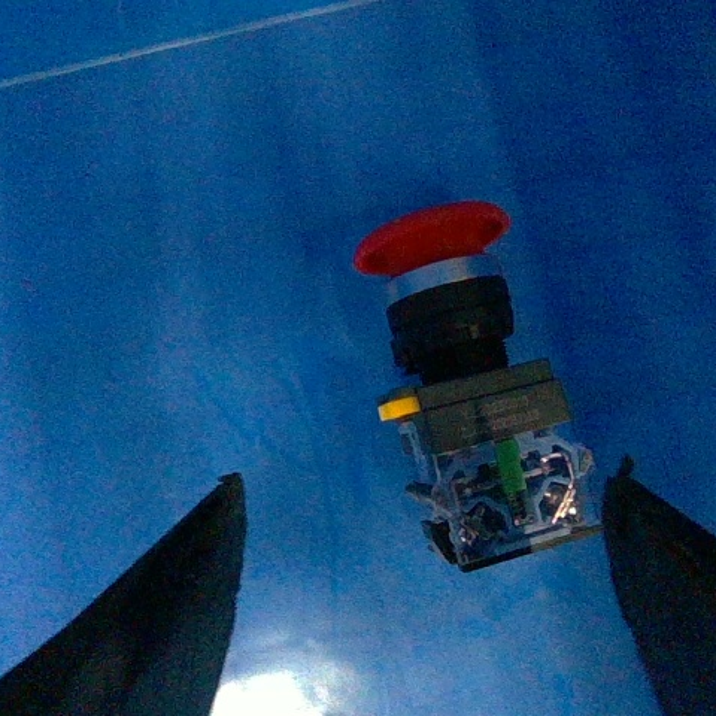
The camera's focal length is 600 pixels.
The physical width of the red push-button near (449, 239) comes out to 13 millimeters.
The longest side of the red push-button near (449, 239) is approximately 41 millimeters.
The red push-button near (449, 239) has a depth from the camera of 146 millimeters.
